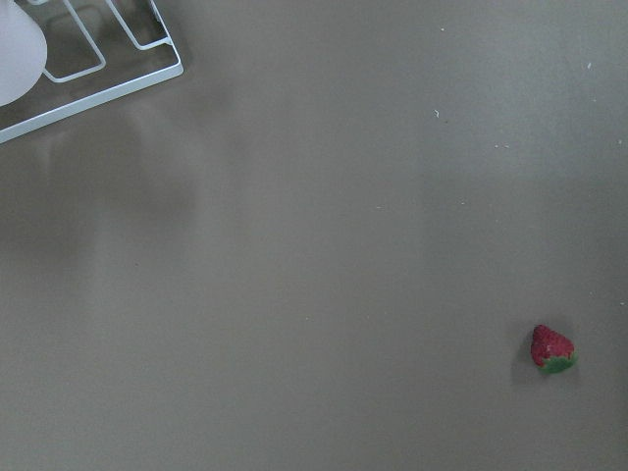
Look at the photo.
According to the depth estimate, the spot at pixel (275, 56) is 40.6 cm from the camera.
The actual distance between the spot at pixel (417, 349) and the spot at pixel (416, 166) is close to 15.5 cm.
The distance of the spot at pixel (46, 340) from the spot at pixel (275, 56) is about 29.7 cm.
